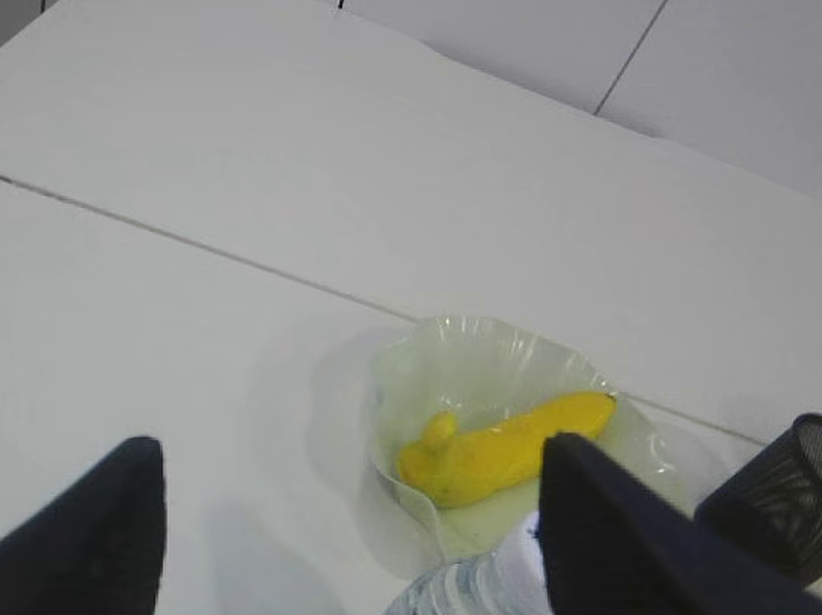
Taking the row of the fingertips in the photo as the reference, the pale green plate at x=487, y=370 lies above it.
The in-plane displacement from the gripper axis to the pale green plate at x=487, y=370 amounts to 9.9 cm to the right and 16.7 cm down.
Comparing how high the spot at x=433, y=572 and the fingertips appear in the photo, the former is lower.
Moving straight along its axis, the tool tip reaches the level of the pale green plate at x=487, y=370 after 36.8 cm.
